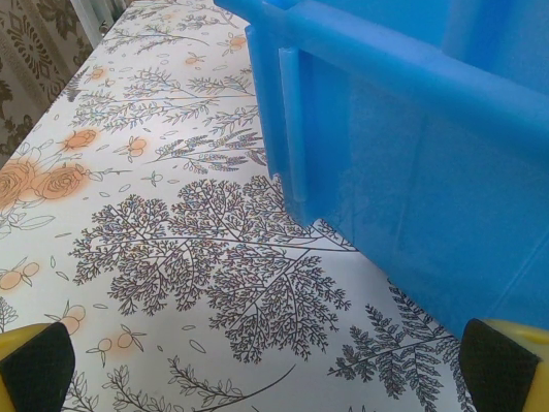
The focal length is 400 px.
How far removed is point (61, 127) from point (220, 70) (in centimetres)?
12.3

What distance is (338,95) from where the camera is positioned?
0.126 meters

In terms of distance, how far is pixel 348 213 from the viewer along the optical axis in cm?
17.5

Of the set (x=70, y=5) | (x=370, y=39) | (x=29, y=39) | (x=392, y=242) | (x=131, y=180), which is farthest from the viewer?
(x=70, y=5)

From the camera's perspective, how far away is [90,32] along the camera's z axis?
42.3 cm

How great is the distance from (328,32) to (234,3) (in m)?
0.043

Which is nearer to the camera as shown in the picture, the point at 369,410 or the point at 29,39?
the point at 369,410

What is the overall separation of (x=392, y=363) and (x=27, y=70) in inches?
15.12

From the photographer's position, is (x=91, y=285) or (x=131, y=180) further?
(x=131, y=180)

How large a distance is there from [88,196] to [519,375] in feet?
0.734

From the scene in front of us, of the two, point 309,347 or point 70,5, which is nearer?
point 309,347

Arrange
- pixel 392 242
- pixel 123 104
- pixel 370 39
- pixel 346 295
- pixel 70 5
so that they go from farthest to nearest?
1. pixel 70 5
2. pixel 123 104
3. pixel 346 295
4. pixel 392 242
5. pixel 370 39

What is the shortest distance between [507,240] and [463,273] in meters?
0.028

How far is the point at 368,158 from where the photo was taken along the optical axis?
5.32 inches

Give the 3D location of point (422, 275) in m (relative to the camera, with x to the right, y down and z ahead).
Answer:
(0.056, 0.026, 0.154)

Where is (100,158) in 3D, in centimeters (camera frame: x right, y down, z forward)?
(-11.2, -3.1, 25.3)

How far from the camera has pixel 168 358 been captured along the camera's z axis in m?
0.168

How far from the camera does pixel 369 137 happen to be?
12.7cm

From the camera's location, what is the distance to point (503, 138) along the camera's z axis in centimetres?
8.2

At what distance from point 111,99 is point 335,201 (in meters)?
0.205

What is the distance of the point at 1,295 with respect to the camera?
196mm

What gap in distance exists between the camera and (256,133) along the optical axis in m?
0.252

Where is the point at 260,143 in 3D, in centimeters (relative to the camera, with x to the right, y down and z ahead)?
(-0.9, -3.9, 24.6)
